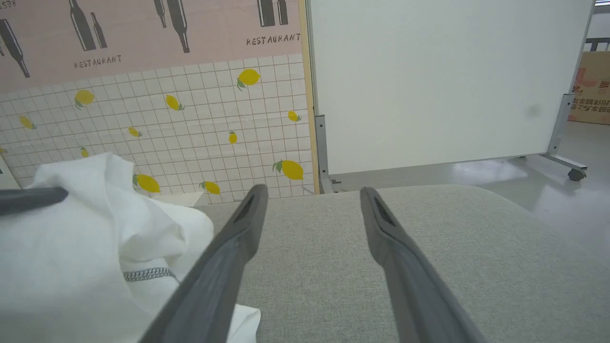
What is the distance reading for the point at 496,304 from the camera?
21.0cm

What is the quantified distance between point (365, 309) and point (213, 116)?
2.616ft

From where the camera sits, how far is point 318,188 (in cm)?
95.8

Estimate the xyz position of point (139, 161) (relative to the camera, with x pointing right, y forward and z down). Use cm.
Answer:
(-63.2, 89.5, -3.1)

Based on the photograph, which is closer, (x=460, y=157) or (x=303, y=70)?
(x=303, y=70)

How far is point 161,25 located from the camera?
0.718 metres

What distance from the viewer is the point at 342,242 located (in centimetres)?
29.8

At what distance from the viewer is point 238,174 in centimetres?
93.1

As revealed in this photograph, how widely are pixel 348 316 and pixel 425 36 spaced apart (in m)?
1.030

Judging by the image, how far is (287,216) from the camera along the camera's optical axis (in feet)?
1.206

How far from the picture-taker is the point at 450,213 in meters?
0.344

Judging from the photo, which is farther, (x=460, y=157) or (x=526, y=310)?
(x=460, y=157)

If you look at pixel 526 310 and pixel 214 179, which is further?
pixel 214 179

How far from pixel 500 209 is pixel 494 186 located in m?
0.890

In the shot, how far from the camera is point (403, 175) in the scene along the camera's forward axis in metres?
1.150

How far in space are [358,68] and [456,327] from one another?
1.000m

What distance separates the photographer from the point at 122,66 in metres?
0.760

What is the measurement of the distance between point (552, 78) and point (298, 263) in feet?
4.495

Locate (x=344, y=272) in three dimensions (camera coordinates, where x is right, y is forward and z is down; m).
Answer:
(0.044, 0.252, 0.111)

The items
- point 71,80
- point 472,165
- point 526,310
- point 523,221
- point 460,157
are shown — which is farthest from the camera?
point 472,165

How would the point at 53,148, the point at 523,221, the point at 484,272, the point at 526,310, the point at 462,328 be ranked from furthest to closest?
the point at 53,148, the point at 523,221, the point at 484,272, the point at 526,310, the point at 462,328

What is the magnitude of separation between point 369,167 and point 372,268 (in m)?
0.898

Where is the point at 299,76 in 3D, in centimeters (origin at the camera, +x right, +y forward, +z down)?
(-1.4, 79.0, -31.3)
